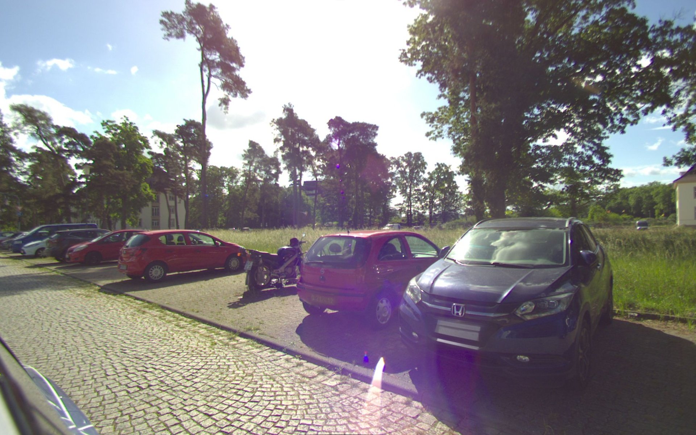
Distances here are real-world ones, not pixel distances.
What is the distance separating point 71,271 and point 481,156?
21.5 meters

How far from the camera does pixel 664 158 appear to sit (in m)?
39.3

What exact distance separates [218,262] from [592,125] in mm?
22290

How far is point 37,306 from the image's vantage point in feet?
24.0

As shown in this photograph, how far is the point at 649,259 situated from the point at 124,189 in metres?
53.9

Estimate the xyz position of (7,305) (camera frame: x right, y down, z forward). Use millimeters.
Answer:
(-6974, 1793, 7518)

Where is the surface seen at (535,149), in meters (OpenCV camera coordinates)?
(15.47, -5.24, 28.99)

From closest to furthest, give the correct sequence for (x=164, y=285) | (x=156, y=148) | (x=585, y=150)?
(x=164, y=285)
(x=585, y=150)
(x=156, y=148)

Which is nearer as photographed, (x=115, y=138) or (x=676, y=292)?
(x=676, y=292)

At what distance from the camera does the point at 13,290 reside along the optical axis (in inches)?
380

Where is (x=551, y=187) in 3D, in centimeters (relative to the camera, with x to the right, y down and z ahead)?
(1385, -186, 2400)

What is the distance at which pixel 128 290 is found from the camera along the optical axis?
982 cm

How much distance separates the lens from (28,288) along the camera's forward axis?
10285mm

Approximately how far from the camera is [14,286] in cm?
1055

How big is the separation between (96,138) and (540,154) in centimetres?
6234

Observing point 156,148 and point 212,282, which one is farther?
point 156,148

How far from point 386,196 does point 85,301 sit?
5313cm

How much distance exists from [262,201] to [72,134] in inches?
1484

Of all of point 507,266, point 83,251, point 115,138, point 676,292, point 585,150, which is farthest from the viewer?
point 115,138

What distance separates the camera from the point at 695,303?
5.66 m

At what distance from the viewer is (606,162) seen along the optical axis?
23.8 meters

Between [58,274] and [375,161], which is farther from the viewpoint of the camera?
[375,161]

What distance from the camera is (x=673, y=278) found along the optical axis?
627 centimetres
